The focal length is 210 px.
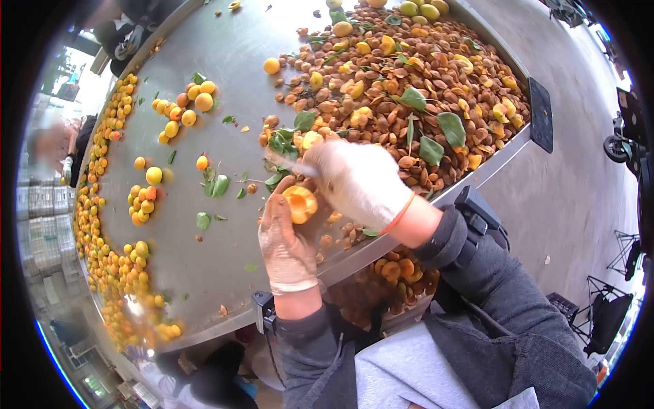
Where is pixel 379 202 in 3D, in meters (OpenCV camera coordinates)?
(0.044, -0.004, 0.213)

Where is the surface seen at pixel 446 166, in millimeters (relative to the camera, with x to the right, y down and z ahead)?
(180, -65, 306)

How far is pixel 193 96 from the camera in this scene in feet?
1.132

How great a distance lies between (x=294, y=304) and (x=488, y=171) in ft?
1.178

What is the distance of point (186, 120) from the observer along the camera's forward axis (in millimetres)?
350

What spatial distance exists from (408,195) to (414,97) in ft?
0.537

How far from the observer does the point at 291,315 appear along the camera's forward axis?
0.242 metres

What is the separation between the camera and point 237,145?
1.206 ft

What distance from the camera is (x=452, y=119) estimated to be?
26.0 cm

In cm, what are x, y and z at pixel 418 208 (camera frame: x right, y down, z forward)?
(9.1, 0.2, 22.2)

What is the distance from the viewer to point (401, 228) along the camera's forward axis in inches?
8.52

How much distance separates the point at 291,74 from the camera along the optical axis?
0.354 m

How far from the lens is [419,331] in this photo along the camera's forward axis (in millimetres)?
264

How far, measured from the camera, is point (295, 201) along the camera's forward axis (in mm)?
254
